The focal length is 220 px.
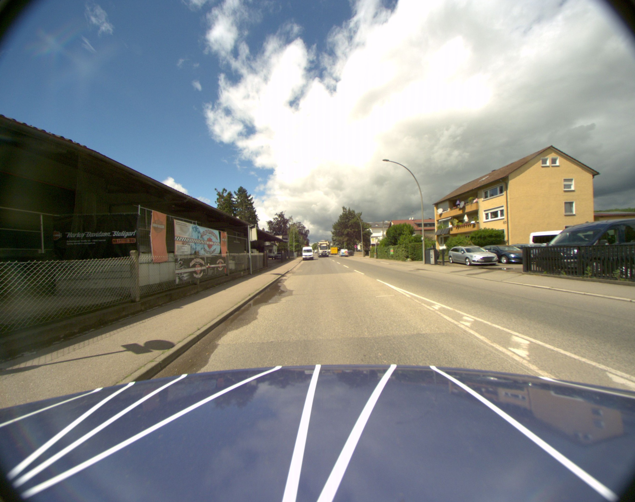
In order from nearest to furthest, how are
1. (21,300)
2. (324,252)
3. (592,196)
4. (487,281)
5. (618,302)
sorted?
(618,302) → (21,300) → (487,281) → (592,196) → (324,252)

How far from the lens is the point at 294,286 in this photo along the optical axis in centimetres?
1116

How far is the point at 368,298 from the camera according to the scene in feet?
25.1

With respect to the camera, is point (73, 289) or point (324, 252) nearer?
point (73, 289)

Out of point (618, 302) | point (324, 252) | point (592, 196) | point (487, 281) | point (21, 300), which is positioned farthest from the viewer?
point (324, 252)

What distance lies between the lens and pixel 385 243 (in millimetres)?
31998

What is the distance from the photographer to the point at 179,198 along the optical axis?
10.2 meters

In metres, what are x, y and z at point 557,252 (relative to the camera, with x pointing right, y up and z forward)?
(10.55, 0.05, 9.83)

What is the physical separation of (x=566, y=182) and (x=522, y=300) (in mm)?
30275

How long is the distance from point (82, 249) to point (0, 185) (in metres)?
3.78

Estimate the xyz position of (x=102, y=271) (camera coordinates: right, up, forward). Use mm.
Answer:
(-6615, -546, 6827)

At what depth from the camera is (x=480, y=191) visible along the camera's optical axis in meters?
29.4

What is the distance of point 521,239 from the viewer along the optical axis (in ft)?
82.3

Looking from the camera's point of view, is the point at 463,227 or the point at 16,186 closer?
the point at 16,186

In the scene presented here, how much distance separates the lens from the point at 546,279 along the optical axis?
993cm

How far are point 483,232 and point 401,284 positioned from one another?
22.0m

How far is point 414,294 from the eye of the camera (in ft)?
26.4

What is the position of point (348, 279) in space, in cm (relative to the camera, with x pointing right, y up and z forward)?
(170, -149, 1287)

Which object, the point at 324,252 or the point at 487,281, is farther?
the point at 324,252

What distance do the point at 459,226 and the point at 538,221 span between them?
8798 mm

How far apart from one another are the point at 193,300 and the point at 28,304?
426 centimetres

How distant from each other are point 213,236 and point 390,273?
11091 millimetres

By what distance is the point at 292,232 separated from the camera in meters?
64.5
